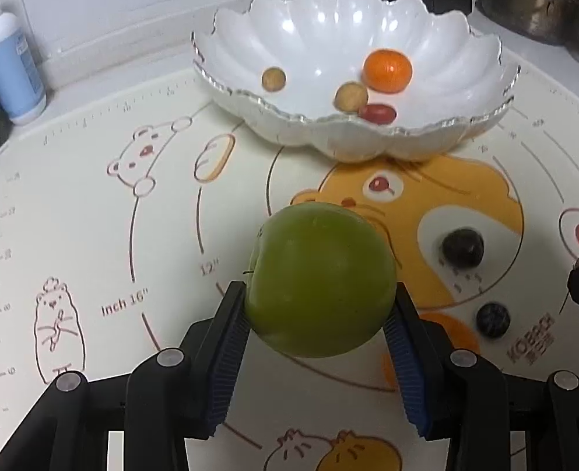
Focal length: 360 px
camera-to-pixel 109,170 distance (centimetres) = 27
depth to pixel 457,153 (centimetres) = 27
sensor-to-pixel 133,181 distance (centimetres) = 26
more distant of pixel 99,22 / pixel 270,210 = pixel 99,22
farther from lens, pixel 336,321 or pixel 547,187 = pixel 547,187
